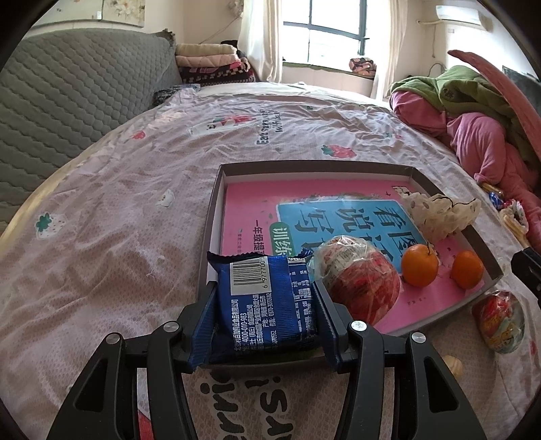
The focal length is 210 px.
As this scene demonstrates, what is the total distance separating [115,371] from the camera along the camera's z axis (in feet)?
0.147

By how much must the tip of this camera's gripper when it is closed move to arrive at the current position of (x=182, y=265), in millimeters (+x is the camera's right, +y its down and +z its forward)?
(-75, -5, 43)

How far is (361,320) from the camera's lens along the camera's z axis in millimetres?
108

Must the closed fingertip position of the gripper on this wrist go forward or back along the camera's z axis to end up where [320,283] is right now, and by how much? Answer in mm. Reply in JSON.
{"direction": "back", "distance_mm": 21}

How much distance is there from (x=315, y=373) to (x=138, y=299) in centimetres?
14.9

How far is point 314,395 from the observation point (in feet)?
0.322

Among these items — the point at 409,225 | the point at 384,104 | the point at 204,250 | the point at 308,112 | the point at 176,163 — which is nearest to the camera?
the point at 204,250

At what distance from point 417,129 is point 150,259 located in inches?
39.17

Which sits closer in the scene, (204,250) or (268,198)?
(204,250)

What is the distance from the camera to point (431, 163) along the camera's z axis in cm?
36.6

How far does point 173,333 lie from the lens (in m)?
0.071

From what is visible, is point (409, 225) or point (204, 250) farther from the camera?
point (409, 225)

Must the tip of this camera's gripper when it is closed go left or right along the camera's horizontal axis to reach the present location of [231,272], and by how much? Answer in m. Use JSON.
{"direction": "left", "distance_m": 0.020}

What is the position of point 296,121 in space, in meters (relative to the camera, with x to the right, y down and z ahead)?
(0.072, -0.279, 0.469)

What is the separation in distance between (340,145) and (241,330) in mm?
398

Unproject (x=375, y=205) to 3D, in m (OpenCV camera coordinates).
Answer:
(0.136, -0.033, 0.237)

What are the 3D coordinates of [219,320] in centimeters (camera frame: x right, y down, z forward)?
(-2.5, 4.6, 10.0)

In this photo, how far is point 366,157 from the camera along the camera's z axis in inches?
14.01

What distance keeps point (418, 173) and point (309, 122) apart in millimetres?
315

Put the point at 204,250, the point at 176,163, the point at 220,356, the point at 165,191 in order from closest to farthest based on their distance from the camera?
the point at 220,356 < the point at 204,250 < the point at 165,191 < the point at 176,163

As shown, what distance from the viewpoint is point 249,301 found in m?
0.103

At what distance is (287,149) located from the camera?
1.147 feet

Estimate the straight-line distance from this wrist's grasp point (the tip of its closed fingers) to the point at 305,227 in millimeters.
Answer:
95

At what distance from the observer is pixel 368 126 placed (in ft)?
1.652

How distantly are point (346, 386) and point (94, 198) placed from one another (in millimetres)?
370

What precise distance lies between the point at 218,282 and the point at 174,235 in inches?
4.31

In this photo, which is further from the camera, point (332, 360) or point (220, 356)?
point (220, 356)
